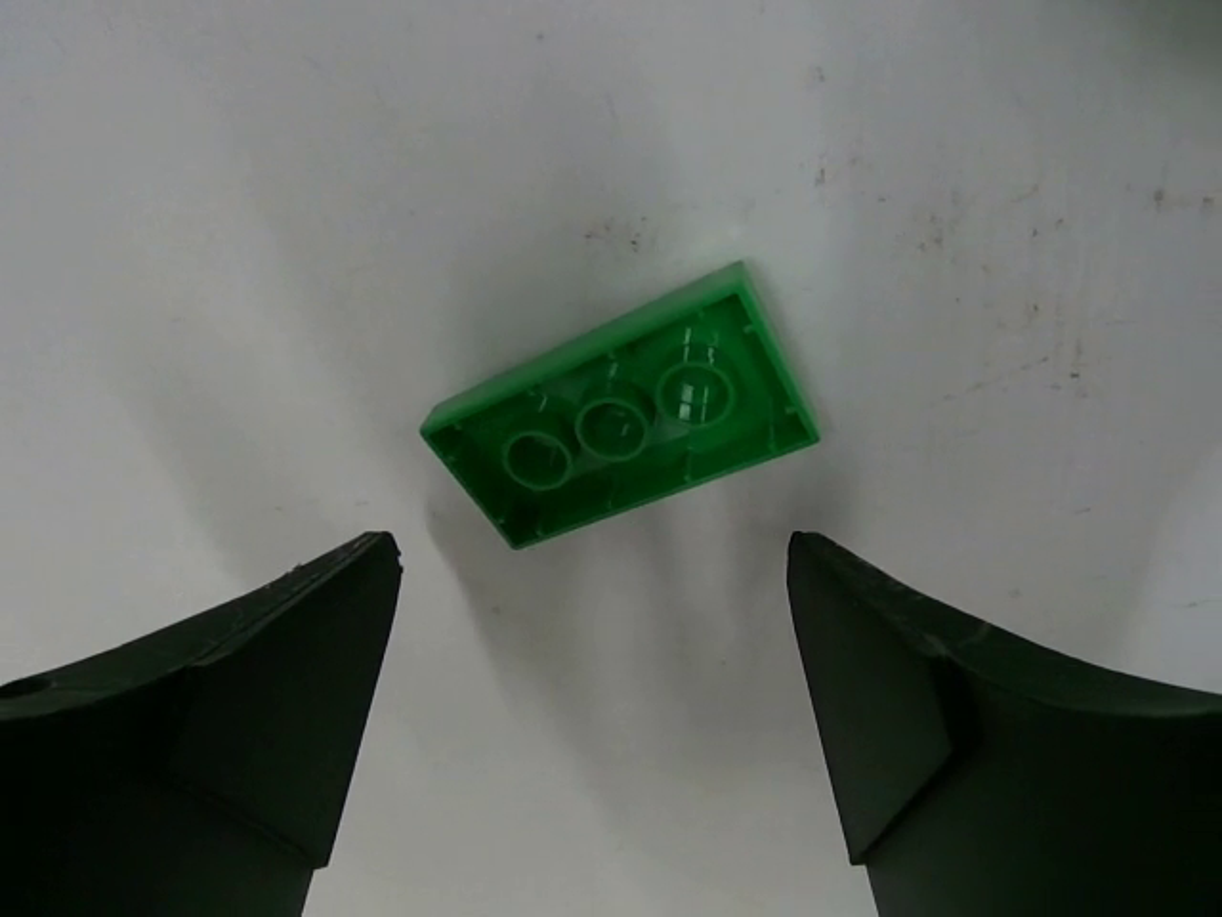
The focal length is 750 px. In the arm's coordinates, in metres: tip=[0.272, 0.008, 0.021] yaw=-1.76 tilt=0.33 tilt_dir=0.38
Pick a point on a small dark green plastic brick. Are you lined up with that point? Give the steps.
Small dark green plastic brick: pixel (676, 396)
Where the gripper would land: (596, 520)
Error right in the picture ≈ 0.016 m
Error up in the picture ≈ 0.037 m
Picture right, in the arm's axes = (cos(yaw), sin(yaw)) = (cos(-1.76), sin(-1.76)) = (-0.188, -0.982)
Picture up, in the arm's axes = (-sin(yaw), cos(yaw)) = (0.982, -0.188)
Move = error right × picture right + error up × picture up = 0.016 × (-0.188, -0.982) + 0.037 × (0.982, -0.188) = (0.033, -0.023) m
Target = tip + move = (0.272, 0.008) + (0.033, -0.023) = (0.305, -0.015) m
Length of the move = √(0.033² + (-0.023)²) = 0.040 m
Lined up (within 0.02 m)? 0.040 ≥ 0.02, so no
